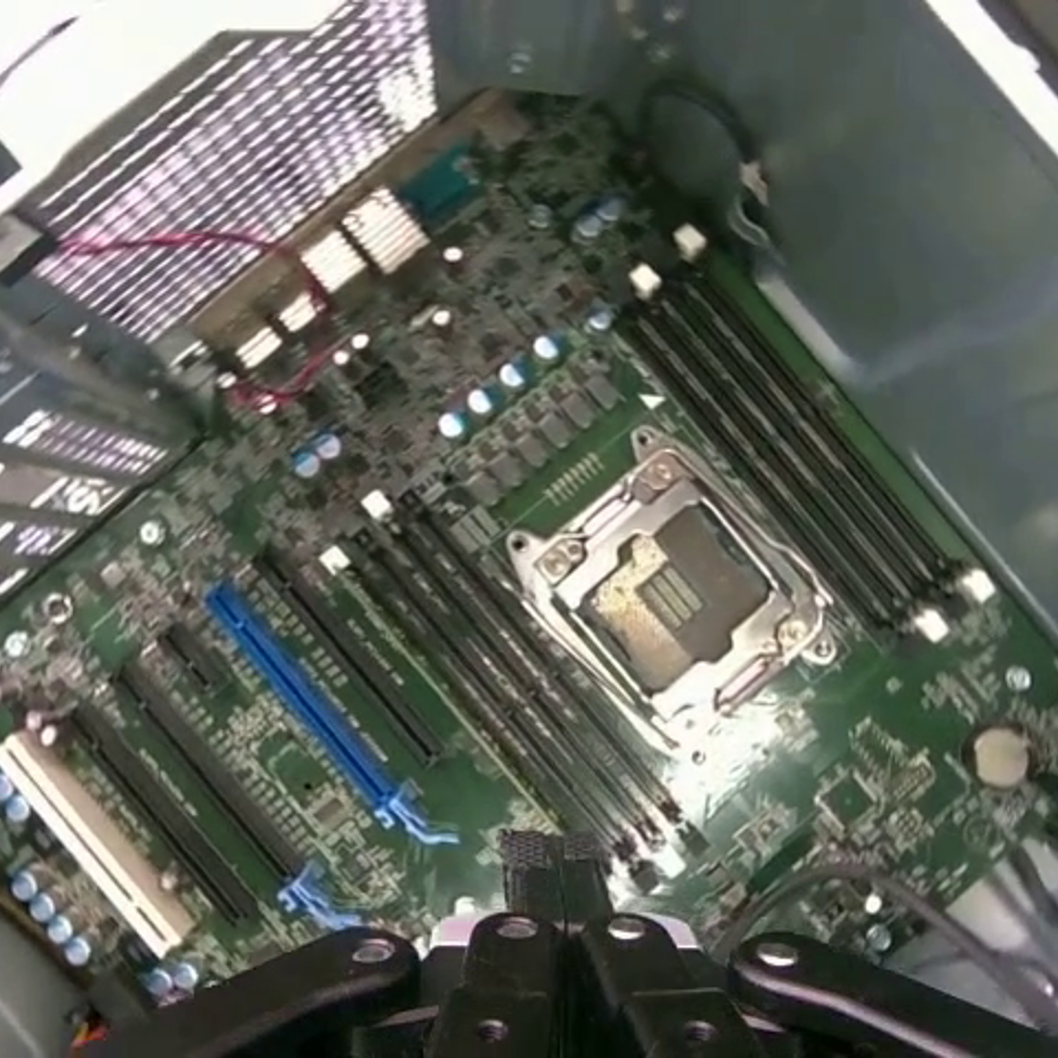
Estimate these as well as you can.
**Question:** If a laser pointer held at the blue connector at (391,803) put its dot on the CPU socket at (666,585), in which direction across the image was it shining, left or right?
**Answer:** Right

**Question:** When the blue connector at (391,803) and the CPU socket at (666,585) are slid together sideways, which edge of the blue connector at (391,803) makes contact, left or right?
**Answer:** Right

